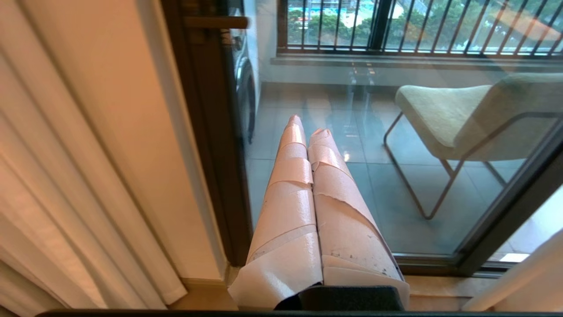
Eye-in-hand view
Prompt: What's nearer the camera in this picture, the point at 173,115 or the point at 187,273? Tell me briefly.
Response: Closer: the point at 173,115

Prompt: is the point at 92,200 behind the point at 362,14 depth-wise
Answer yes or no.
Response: Yes.

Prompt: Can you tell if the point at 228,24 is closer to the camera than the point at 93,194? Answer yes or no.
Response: Yes.

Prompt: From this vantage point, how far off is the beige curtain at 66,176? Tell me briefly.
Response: Roughly 59.9 cm.

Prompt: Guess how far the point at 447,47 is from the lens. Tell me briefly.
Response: About 62.8 cm.

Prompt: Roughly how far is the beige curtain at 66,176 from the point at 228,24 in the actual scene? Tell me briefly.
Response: Close to 46.8 cm.

